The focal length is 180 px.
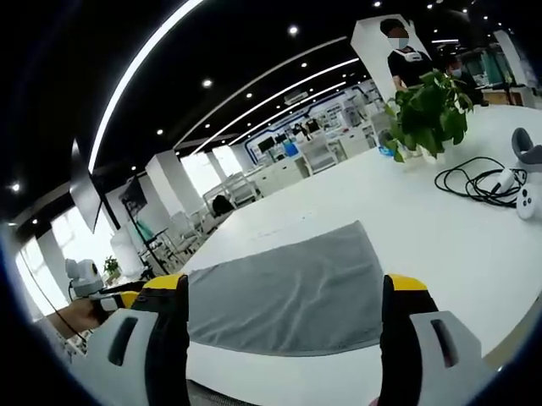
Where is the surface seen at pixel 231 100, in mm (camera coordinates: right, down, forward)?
(-1297, -2589, 4139)

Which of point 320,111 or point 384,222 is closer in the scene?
point 384,222

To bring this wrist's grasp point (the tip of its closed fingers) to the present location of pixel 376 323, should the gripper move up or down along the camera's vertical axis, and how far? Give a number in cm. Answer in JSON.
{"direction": "down", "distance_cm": 12.9}

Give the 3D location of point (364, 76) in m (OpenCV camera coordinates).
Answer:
(3.024, -4.372, 4.856)

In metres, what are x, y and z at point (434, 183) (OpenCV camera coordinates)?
(0.447, -0.043, 0.380)

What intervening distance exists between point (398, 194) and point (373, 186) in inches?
5.57

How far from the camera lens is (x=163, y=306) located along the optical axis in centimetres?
6.2

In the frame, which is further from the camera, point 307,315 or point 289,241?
point 289,241

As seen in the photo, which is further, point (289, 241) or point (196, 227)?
point (196, 227)

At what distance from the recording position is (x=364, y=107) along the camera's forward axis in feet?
9.831

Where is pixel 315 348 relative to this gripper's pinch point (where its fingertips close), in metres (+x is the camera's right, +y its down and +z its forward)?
(0.042, 0.173, 0.069)

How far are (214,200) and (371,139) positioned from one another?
2.769 metres

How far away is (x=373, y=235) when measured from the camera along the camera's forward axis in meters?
0.373

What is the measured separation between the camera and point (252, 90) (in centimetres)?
420.7

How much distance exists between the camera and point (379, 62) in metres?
2.178

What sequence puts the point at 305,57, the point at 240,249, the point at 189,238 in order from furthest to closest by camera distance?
the point at 305,57 > the point at 189,238 > the point at 240,249

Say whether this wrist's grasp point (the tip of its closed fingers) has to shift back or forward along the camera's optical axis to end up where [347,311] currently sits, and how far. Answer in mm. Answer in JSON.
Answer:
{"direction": "forward", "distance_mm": 107}

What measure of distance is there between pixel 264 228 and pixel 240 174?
8.491ft

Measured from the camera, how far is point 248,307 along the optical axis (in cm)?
35.3

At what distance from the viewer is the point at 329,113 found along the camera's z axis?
5555mm

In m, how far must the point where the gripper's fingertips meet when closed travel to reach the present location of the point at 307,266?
0.301

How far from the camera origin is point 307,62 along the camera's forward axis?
373.6 centimetres

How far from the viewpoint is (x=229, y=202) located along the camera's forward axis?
293.5 centimetres

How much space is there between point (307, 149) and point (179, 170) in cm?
358.7

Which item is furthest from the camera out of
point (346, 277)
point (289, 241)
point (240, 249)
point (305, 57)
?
point (305, 57)

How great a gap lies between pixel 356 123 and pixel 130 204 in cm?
390.0

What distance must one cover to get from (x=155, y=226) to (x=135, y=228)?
3121 mm
